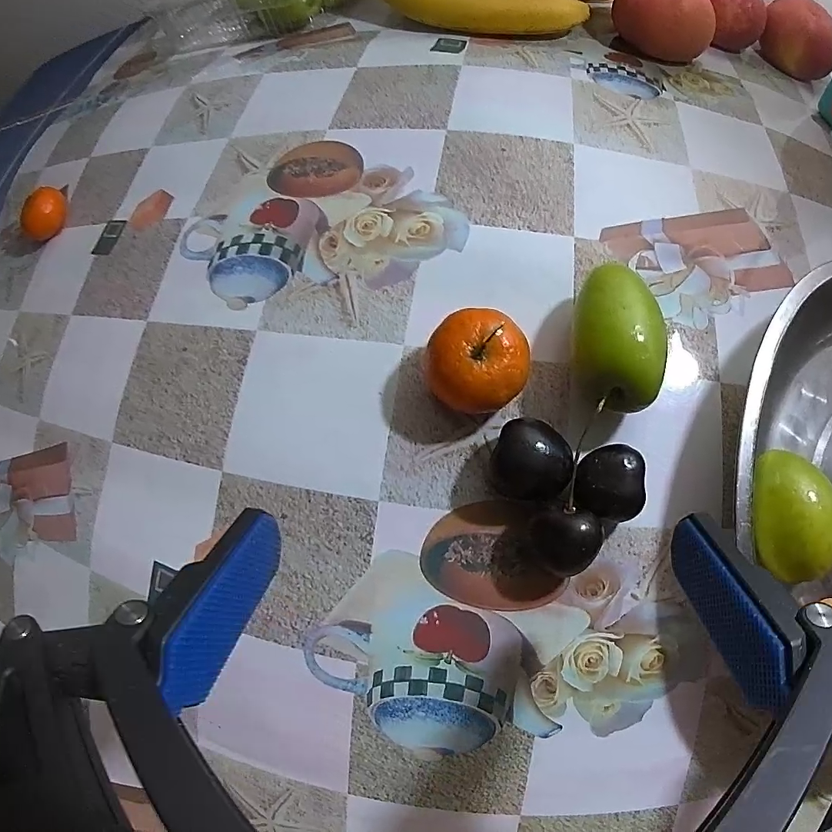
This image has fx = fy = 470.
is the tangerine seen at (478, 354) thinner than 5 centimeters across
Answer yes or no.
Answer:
yes
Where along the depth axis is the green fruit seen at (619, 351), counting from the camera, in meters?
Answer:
The green fruit seen at (619, 351) sits about 0.151 meters away.
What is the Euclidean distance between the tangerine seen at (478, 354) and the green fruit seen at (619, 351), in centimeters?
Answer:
It comes to 4.7 centimeters.
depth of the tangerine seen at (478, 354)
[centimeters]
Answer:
I'd say 15.4 centimeters.
